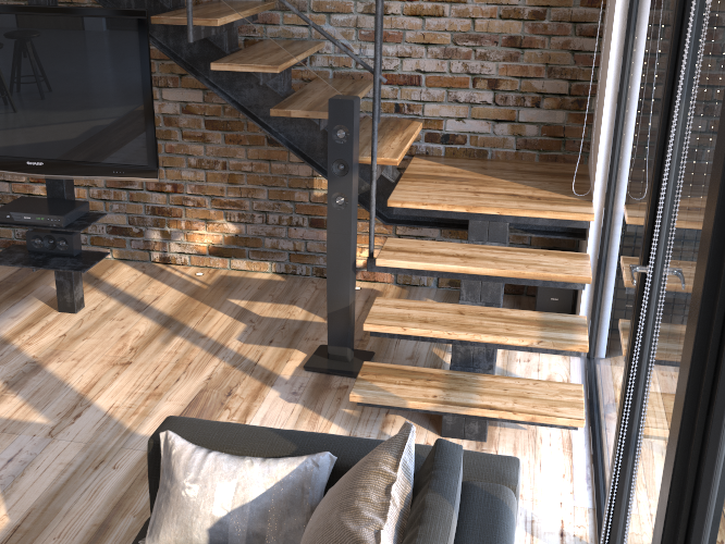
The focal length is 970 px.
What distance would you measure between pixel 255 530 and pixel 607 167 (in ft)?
8.25

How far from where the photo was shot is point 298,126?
465cm

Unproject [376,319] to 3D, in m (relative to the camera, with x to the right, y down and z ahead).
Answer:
(0.05, 0.19, 3.92)

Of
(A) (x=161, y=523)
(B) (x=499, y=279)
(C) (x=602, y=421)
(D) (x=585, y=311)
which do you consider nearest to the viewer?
(A) (x=161, y=523)

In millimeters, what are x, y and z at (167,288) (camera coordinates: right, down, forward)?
(-1058, 92, 5194)

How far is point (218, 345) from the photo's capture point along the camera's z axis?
4526mm

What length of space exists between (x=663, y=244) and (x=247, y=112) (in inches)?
101

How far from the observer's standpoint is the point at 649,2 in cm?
333

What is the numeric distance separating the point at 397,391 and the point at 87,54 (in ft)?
6.56

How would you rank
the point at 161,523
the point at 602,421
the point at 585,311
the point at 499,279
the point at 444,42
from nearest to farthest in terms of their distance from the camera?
the point at 161,523, the point at 602,421, the point at 499,279, the point at 585,311, the point at 444,42

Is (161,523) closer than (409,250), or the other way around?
(161,523)

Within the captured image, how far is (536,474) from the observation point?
3537mm

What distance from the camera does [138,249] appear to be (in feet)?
18.2

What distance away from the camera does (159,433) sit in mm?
2551

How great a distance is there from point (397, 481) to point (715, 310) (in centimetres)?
90

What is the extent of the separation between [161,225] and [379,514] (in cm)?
368

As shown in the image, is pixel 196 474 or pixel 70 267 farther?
pixel 70 267

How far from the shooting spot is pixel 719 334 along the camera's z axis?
161 centimetres

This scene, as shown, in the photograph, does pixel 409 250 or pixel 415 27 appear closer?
pixel 409 250

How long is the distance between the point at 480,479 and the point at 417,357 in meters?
2.03

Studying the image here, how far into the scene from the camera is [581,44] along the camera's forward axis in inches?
186

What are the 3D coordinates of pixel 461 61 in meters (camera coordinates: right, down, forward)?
(0.49, -1.05, 4.86)

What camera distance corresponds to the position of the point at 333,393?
410 centimetres
